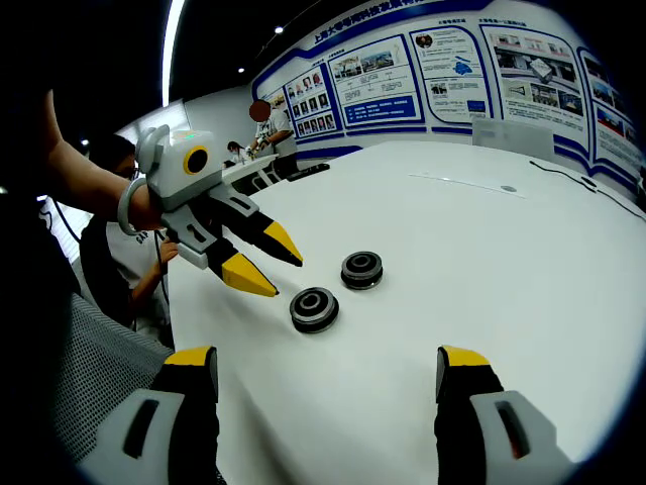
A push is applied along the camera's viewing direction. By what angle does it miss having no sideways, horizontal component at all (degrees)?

60

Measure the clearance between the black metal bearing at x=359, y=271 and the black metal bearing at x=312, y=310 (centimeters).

2.6

